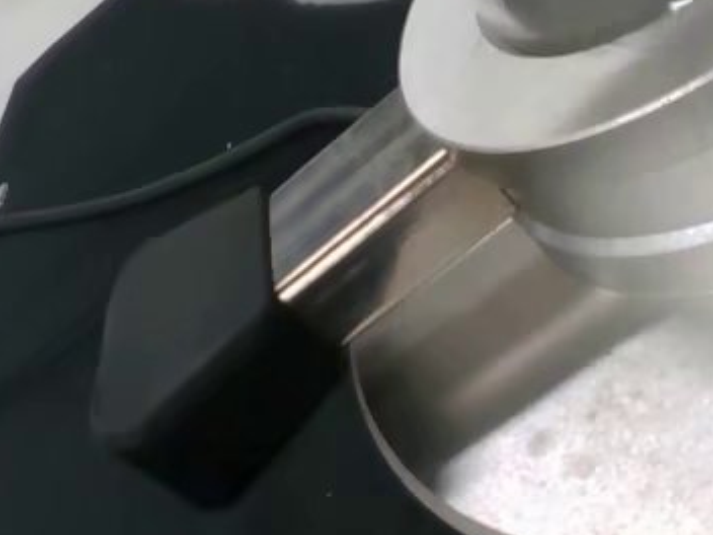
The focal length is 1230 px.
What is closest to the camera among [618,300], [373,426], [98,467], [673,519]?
[673,519]

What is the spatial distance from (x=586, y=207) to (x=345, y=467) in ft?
0.696

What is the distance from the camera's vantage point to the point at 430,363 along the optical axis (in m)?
0.164

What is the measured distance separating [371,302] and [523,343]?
0.067 ft

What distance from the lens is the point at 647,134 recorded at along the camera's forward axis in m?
0.121

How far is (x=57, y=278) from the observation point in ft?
1.812

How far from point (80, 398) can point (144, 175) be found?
130 mm

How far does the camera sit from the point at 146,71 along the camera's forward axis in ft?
2.114

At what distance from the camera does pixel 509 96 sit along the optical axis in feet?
0.448

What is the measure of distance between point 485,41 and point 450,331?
4.0 cm

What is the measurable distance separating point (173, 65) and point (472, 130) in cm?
50.5

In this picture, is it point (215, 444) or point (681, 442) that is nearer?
point (681, 442)

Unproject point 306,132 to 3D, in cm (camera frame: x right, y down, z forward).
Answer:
(-1.9, -5.1, 46.6)

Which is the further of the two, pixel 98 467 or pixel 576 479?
pixel 98 467

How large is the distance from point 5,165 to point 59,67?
8.0 centimetres

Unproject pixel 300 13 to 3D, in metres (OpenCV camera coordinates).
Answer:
(-0.025, -0.113, 0.552)

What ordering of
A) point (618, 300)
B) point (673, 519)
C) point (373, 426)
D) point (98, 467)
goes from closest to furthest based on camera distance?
point (673, 519), point (618, 300), point (373, 426), point (98, 467)

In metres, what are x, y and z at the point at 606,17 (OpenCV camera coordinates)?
(0.027, -0.027, 0.133)

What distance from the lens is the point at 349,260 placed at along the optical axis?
0.156 metres

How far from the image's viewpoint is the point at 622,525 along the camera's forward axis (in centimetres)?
12.5

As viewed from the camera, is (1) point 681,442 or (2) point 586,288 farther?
(2) point 586,288

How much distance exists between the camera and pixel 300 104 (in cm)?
49.7

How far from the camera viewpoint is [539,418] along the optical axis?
14.3 cm
